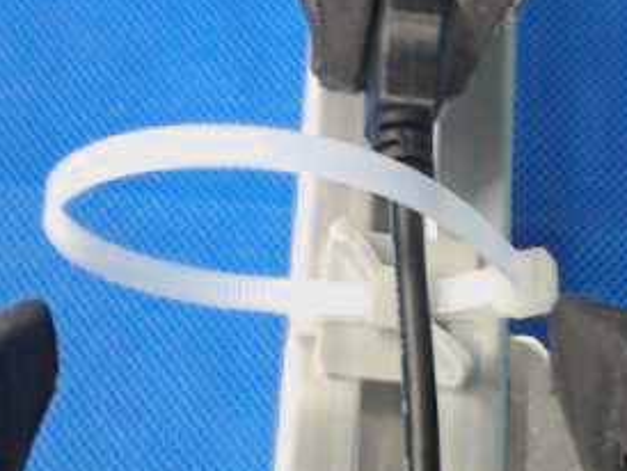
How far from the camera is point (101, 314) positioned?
0.23m

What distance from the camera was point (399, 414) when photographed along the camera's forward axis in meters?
0.20

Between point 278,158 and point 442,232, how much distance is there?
54 millimetres

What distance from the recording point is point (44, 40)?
0.25m

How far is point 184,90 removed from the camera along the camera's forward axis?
0.813ft

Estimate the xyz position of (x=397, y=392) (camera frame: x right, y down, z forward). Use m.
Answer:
(0.011, 0.021, 0.198)

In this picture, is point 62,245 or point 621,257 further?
point 621,257

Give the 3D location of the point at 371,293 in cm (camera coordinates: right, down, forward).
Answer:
(0.8, 0.8, 19.5)

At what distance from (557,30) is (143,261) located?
101 mm

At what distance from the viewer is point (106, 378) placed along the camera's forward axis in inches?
8.96

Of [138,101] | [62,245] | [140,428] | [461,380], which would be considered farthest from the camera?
[138,101]

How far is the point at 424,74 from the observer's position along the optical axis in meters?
0.16

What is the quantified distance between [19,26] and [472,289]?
10.1 centimetres

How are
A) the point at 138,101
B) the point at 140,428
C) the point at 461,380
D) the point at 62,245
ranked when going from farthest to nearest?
the point at 138,101 → the point at 140,428 → the point at 461,380 → the point at 62,245

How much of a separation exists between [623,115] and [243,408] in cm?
8.0

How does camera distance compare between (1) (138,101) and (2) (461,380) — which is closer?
(2) (461,380)

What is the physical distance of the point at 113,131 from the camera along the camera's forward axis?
0.803ft

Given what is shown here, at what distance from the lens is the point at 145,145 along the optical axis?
152 millimetres

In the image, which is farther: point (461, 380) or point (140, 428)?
point (140, 428)

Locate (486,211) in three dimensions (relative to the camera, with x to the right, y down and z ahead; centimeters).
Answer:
(2.4, -0.3, 20.4)

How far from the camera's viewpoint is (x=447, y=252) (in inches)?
7.80

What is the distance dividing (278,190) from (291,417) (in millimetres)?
55
